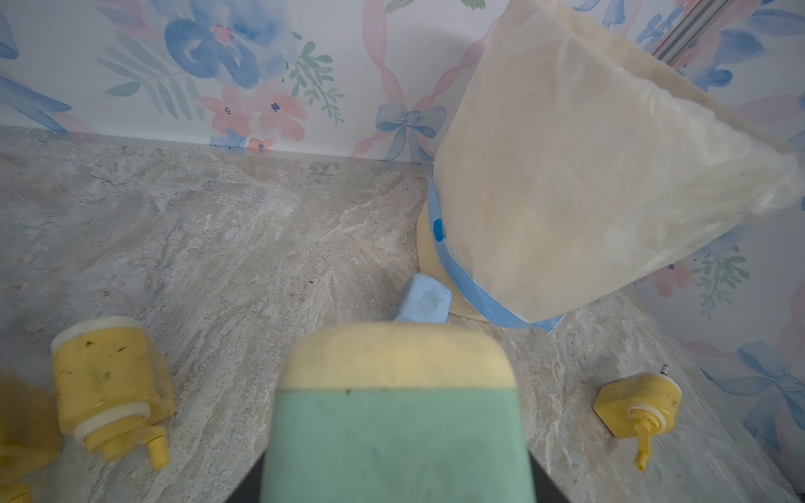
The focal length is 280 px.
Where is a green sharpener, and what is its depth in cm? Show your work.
Pixel: (393, 434)
Opposite edges: (272, 412), (520, 412)
Size in pixels = 520 - 272 = 248 px
Real size ≈ 5.2 cm
Depth = focal length * real size / size in pixels = 280 * 5.2 / 248 = 5.9 cm
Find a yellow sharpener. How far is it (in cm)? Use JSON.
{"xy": [110, 382], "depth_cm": 18.1}
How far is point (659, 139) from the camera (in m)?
0.173
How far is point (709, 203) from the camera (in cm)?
20.3
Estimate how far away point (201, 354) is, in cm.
27.6
